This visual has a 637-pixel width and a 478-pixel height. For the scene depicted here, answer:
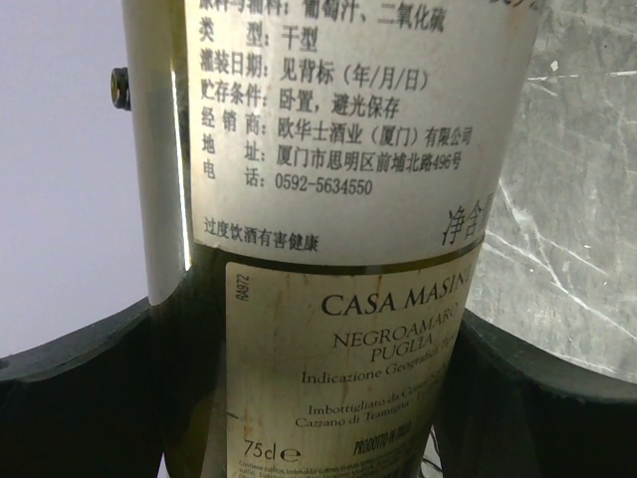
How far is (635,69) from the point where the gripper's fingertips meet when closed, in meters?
0.293

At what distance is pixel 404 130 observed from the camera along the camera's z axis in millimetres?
60

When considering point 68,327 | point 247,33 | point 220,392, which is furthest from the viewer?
point 68,327

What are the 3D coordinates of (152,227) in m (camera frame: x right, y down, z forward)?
(-0.031, -0.002, 0.080)

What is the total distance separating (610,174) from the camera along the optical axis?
1.004 ft

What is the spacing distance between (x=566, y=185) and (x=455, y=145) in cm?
32.1

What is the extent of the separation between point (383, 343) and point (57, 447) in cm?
5.8

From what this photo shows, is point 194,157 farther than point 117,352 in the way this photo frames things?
No

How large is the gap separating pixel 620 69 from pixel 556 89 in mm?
45

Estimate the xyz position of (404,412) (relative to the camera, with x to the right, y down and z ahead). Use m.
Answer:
(0.018, 0.035, 0.087)

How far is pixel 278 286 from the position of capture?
0.069 m

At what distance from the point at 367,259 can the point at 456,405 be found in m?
0.061

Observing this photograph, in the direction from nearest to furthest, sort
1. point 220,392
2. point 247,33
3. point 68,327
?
1. point 247,33
2. point 220,392
3. point 68,327

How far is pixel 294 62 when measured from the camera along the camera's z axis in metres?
0.056

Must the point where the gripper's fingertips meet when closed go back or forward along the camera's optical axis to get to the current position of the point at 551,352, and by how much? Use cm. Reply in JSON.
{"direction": "forward", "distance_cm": 20.3}

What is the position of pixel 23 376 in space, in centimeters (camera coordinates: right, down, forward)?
(-4.7, 2.2, 6.8)

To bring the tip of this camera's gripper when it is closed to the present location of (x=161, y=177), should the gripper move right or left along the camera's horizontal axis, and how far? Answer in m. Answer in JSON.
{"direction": "left", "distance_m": 0.023}

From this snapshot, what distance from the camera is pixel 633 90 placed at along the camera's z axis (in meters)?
0.290

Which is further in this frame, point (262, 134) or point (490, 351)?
point (490, 351)

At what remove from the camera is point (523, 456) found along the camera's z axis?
2.82 inches

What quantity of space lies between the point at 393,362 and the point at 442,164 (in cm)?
3.7

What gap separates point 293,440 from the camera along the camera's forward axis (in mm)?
80

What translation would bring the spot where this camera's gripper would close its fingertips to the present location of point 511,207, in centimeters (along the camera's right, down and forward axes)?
(17.3, -4.6, 22.4)

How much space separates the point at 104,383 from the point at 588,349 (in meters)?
0.355

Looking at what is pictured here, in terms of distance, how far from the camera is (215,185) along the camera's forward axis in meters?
0.065

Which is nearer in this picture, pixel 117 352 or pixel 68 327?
pixel 117 352

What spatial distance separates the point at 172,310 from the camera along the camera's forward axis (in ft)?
0.271
